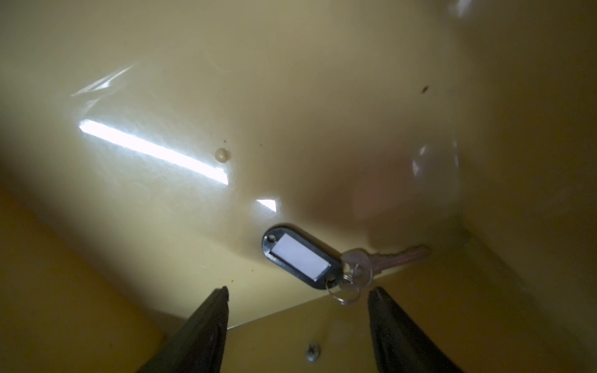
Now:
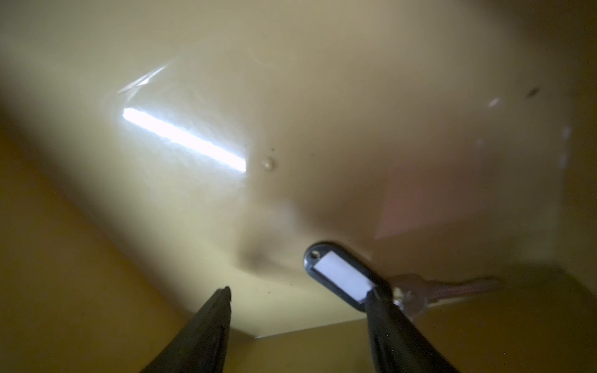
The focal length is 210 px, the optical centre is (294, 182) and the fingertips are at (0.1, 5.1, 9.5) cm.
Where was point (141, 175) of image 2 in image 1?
[96, 172]
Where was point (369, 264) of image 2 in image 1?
[320, 243]
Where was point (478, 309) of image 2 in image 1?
[411, 274]
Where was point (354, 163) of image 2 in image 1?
[299, 151]
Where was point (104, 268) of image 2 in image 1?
[54, 268]
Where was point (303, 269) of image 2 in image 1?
[263, 254]
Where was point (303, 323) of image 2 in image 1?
[268, 309]
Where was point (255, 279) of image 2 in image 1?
[217, 268]
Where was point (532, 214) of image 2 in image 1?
[443, 190]
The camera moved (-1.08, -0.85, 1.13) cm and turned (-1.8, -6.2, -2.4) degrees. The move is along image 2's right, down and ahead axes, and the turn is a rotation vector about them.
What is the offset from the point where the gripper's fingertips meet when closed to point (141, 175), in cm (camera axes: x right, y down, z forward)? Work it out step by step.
Match in image 1: (96, 172)
Lens distortion: small
With the camera's turn undone = (96, 172) rotated by (1.8, 6.2, 2.4) degrees = (135, 159)
Shift in y = 159 - 175 = -16 px
Pixels from centre = 159 - 182 = -23 px
Depth = (focal length * move down - pixels from centre * move ahead) / shift = (210 * (-0.85) - (-23) * 1.13) / (-16) = (-178.5 - (-25.99)) / (-16) = -152.51 / (-16) = 9.5 cm
Right of the camera = (x - centre x) * depth / focal length = (141 - 294) * 9.5 / 210 = -6.9 cm
Down from the camera = (y - centre y) * depth / focal length = (175 - 182) * 9.5 / 210 = -0.3 cm
From the fingertips = (right, down, depth) - fingertips = (-6.9, -0.3, 9.5) - (0.1, 5.1, 9.5) = (-7.0, -5.4, 0.0) cm
Between the fingers? no
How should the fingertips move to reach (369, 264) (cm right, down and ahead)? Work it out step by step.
Match in image 1: (320, 243)
Lens distortion: small
With the camera's turn undone = (320, 243) rotated by (1.8, 6.2, 2.4) degrees = (341, 238)
Shift in x = 341 - 369 = -28 px
Pixels from centre = 341 - 294 = 47 px
Depth = (focal length * move right - pixels from centre * move ahead) / shift = (210 * (-1.08) - 47 * 1.13) / (-28) = (-226.8 - 53.11) / (-28) = -279.91 / (-28) = 10.0 cm
Right of the camera: about 3.6 cm
Down from the camera: about 3.7 cm
From the fingertips = (right, down, depth) - fingertips = (3.6, 3.7, 10.0) - (0.1, 5.1, 9.5) = (3.5, -1.4, 0.5) cm
Between the fingers? maybe
